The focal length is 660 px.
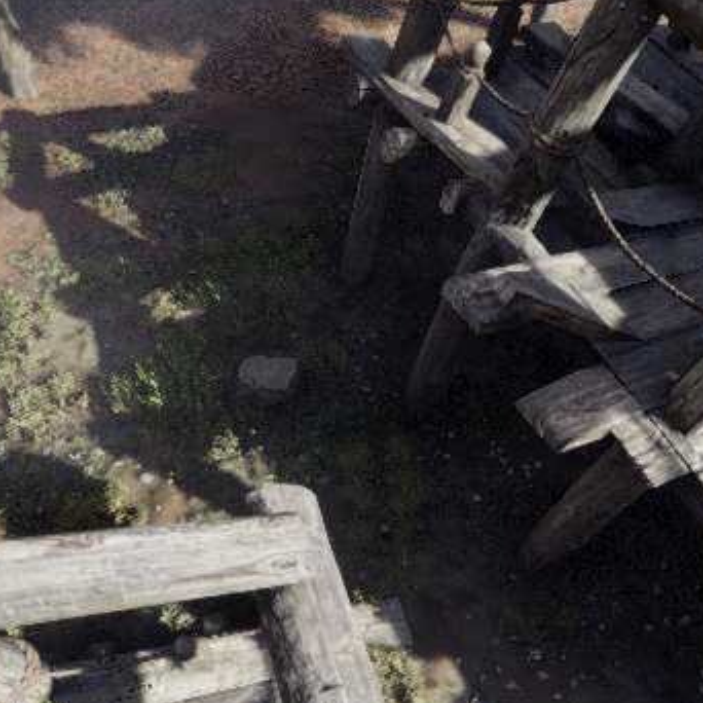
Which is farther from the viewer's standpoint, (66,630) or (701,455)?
(66,630)

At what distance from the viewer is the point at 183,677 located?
522cm

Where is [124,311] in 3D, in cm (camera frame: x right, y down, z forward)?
(-293, -43, 883)

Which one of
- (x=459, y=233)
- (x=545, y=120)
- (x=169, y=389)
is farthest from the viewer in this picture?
(x=459, y=233)

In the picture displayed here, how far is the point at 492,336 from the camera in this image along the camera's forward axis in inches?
353

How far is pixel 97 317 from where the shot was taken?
872 centimetres

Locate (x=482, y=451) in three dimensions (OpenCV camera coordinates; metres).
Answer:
(1.51, 1.18, 7.44)

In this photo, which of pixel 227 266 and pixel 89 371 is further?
pixel 227 266

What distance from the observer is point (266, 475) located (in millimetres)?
7089

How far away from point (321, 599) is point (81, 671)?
7.85 feet

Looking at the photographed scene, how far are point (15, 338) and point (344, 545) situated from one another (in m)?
4.76

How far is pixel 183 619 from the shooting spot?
5739 mm

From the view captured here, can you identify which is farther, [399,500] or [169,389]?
[169,389]

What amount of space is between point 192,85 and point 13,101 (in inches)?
118

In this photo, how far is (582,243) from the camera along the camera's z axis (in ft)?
20.2

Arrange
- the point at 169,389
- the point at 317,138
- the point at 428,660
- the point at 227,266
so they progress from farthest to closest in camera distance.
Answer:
the point at 317,138, the point at 227,266, the point at 169,389, the point at 428,660

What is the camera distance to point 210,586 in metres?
3.26

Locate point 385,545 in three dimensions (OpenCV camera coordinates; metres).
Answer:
(0.35, 2.01, 6.48)

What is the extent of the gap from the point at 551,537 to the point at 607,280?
7.52 ft

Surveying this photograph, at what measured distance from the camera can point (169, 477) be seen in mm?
6730

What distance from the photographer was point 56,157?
440 inches

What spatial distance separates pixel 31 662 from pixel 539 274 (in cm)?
467

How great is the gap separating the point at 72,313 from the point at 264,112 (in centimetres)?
567
